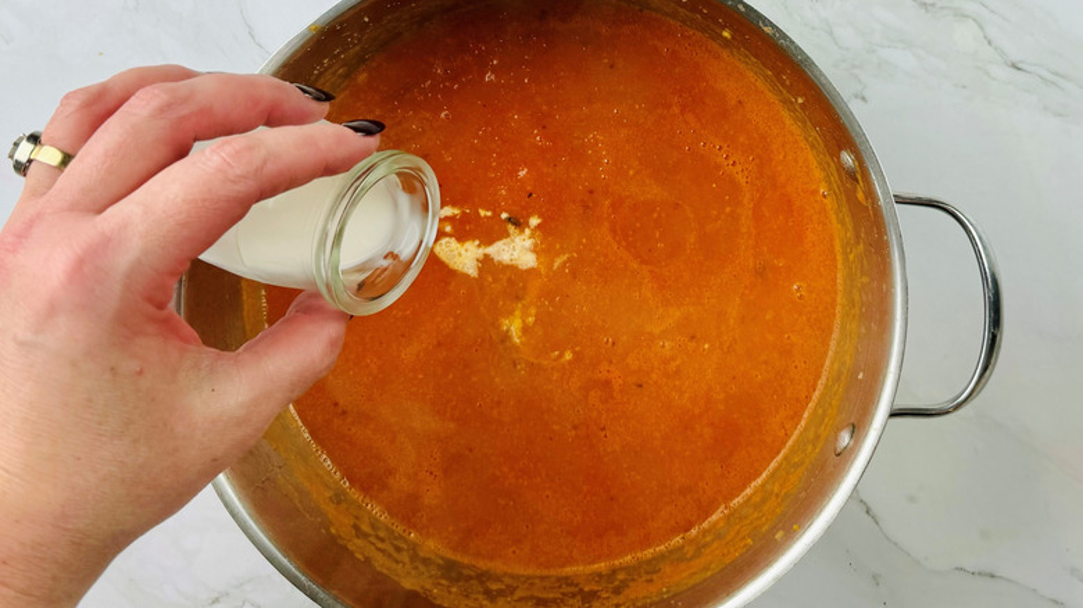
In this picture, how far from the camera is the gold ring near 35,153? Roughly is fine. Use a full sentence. Measured from the camera, the gold ring near 35,153 is 15 in away.
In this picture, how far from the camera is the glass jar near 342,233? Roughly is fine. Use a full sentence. Measured from the camera, the glass jar near 342,233 is 15 in away.
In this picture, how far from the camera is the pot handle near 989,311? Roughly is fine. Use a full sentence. Measured from the camera, the pot handle near 989,311 is 18 in away.
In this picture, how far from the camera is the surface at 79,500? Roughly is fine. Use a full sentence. Measured from the camera, the surface at 79,500 is 14 in away.
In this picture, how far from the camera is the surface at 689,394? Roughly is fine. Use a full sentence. Measured from the camera, the surface at 689,394 is 20 in away.
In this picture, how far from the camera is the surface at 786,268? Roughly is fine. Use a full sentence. Measured from the camera, the surface at 786,268 is 20 in away.
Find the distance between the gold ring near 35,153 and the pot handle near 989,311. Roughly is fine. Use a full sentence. The straight-line distance between the gold ring near 35,153 and the pot handle near 989,311 is 14 in.
